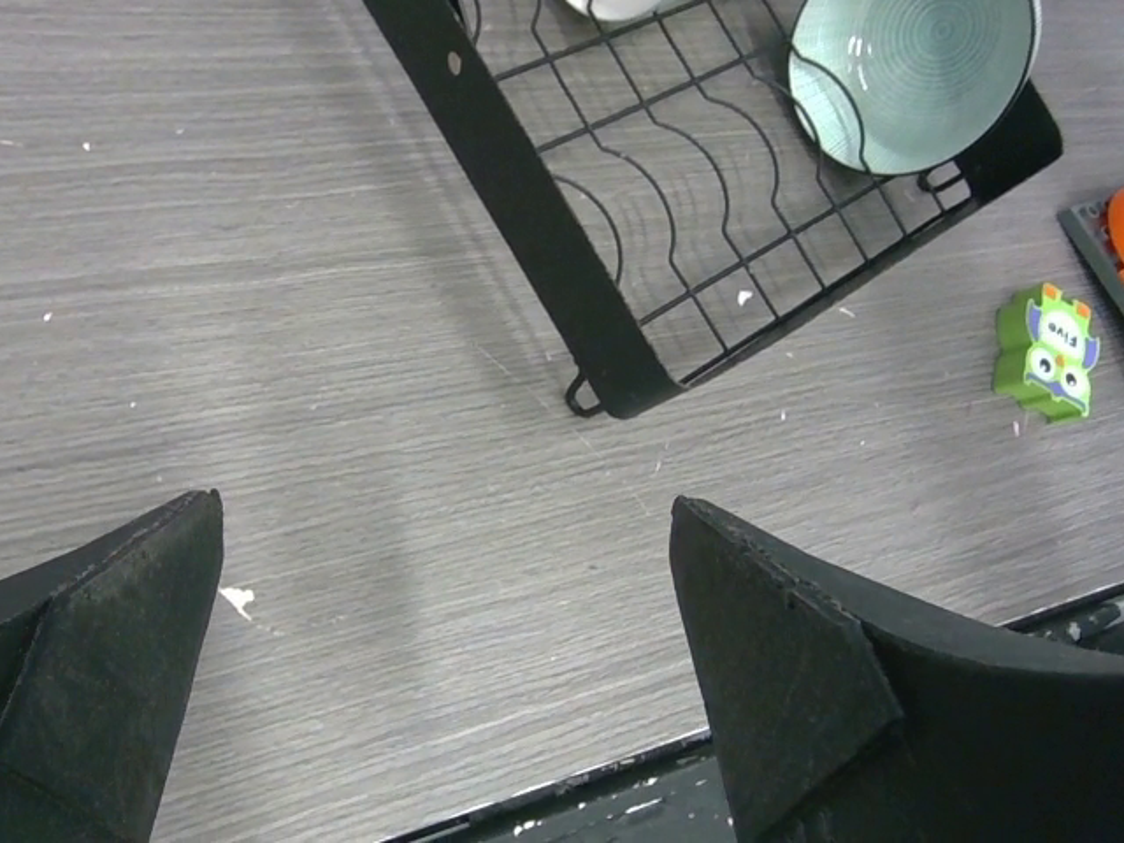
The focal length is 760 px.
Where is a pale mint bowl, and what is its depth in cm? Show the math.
Location: (929, 60)
Edge pixels: (791, 87), (1019, 87)
Apparent size = 1019 − 791 = 228 px
Real size ≈ 10.4 cm
Depth = focal length × real size ÷ apparent size = 760 × 10.4 ÷ 228 = 34.7 cm
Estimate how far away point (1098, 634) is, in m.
0.402
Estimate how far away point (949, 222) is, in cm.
37.8
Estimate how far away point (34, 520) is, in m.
0.269
